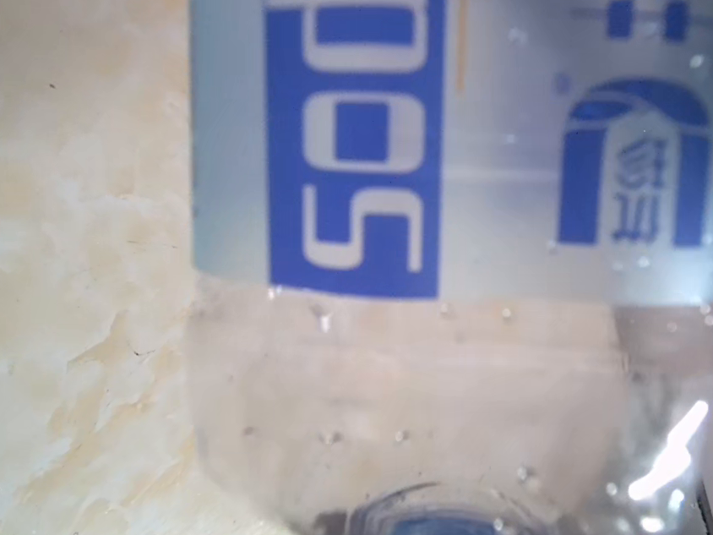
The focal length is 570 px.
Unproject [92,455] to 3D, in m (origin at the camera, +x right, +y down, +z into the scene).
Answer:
(-0.105, 0.071, 0.258)

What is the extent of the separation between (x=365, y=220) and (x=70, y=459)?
0.235 m

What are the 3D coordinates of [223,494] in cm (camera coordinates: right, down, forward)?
(-6.0, 10.0, 28.9)

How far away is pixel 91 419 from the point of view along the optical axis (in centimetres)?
25.8

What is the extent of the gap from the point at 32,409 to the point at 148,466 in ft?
0.168

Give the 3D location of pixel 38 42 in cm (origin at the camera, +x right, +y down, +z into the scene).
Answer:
(-13.0, -8.9, 25.6)

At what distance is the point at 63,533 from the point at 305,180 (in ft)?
0.792

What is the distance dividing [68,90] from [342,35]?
24.2 cm

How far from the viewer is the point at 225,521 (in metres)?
0.289

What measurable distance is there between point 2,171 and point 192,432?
12.9 centimetres

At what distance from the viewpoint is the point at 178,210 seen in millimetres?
285

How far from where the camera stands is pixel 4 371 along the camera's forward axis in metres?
0.243

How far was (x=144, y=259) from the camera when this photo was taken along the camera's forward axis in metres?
0.275

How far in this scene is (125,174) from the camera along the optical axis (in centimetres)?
27.2

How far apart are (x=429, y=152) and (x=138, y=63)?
258mm

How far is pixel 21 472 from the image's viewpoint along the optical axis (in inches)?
9.59

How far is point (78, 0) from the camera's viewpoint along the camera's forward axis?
10.46 inches

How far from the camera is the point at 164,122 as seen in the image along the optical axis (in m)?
0.284
